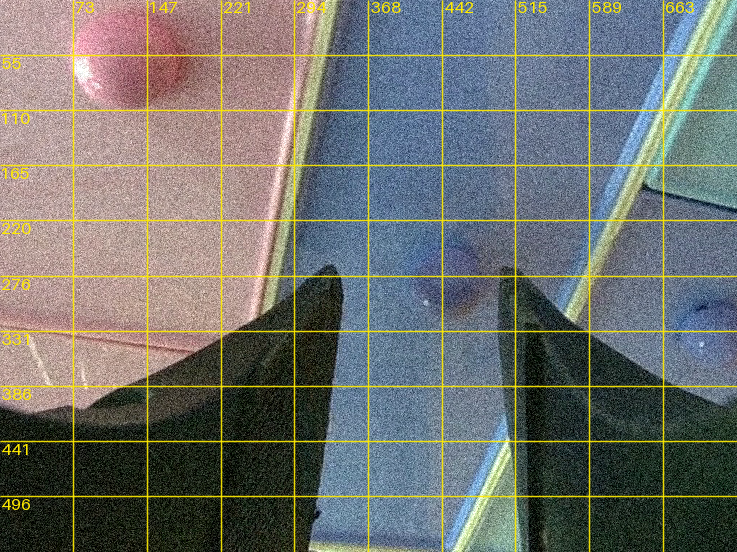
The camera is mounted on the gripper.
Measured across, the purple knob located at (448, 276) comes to 1.7 centimeters.
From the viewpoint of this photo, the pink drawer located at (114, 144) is 13.7 centimeters away.
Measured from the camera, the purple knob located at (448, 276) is 15.8 centimeters away.
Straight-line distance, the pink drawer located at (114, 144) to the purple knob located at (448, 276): 8.2 centimeters.
